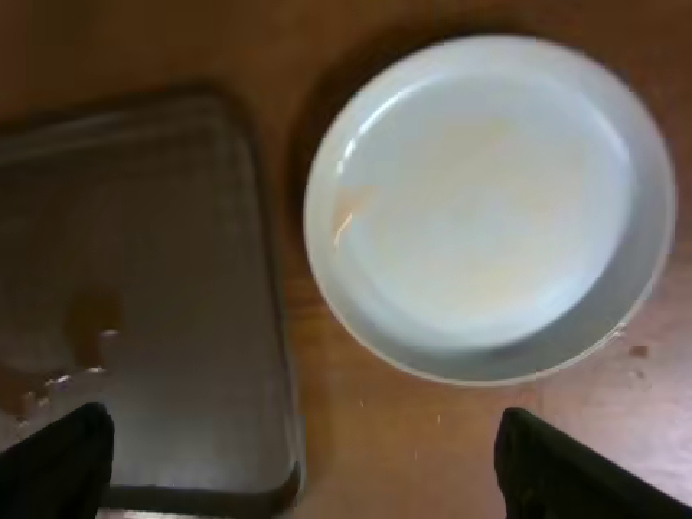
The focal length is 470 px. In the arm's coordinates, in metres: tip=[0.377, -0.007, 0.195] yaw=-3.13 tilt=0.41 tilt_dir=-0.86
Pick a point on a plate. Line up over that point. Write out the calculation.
Plate: pixel (489, 202)
Spot straight below the gripper: (391, 276)
Error right in the image ≈ 0.055 m
Error up in the image ≈ 0.045 m
Image right, in the arm's axes = (cos(yaw), sin(yaw)) = (cos(-3.13), sin(-3.13)) = (-1.000, -0.012)
Image up, in the arm's axes = (-sin(yaw), cos(yaw)) = (0.012, -1.000)
Move = error right · image right + error up · image up = 0.055 · (-1.000, -0.012) + 0.045 · (0.012, -1.000) = (-0.054, -0.046) m
Target = tip + move = (0.377, -0.007) + (-0.054, -0.046) = (0.323, -0.053) m
Distance to move = √((-0.054)² + (-0.046)²) = 0.071 m
Lined up already (within 0.02 m)? 0.071 ≥ 0.02, so no
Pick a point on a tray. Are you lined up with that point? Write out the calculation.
Tray: pixel (61, 216)
Spot straight below the gripper: (391, 276)
Error right in the image ≈ -0.256 m
Error up in the image ≈ 0.034 m
Image right, in the arm's axes = (cos(yaw), sin(yaw)) = (cos(-3.13), sin(-3.13)) = (-1.000, -0.012)
Image up, in the arm's axes = (-sin(yaw), cos(yaw)) = (0.012, -1.000)
Move = error right · image right + error up · image up = -0.256 · (-1.000, -0.012) + 0.034 · (0.012, -1.000) = (0.256, -0.031) m
Target = tip + move = (0.377, -0.007) + (0.256, -0.031) = (0.633, -0.038) m
Distance to move = √(0.256² + (-0.031)²) = 0.258 m
Lined up (within 0.02 m)? 0.258 ≥ 0.02, so no
